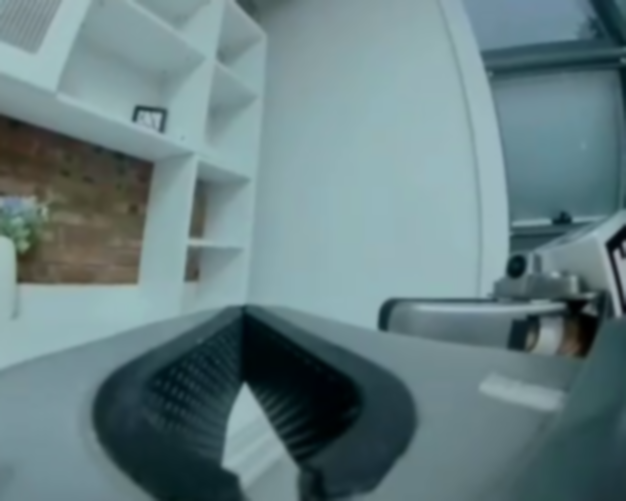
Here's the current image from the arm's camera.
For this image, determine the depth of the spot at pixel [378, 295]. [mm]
1061
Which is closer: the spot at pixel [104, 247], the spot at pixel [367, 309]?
spot at pixel [104, 247]
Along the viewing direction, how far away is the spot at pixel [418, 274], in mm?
1007
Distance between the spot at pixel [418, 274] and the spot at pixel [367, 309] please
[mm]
228
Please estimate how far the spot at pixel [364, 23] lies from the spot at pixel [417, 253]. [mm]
1083
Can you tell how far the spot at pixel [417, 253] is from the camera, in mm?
1009
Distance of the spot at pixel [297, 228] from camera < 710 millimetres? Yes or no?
No
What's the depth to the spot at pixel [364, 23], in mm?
1037
